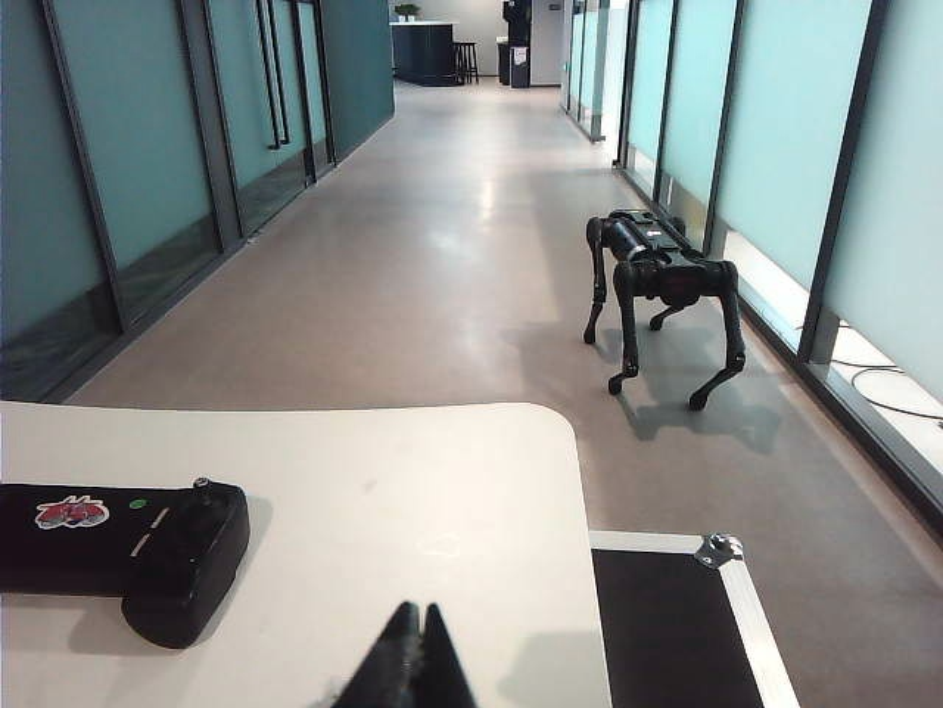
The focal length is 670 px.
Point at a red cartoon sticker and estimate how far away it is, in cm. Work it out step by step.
Pixel: (77, 512)
Opposite edges: (38, 513), (107, 510)
Size in the image = sqrt((107 - 38)**2 + (513 - 510)**2) = 69 px
True size ~ 4.3 cm
Depth = focal length * true size / size in the image = 670 * 4.3 / 69 = 41.8 cm
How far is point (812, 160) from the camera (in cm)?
209.0
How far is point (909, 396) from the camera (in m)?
1.942
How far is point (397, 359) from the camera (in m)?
2.240
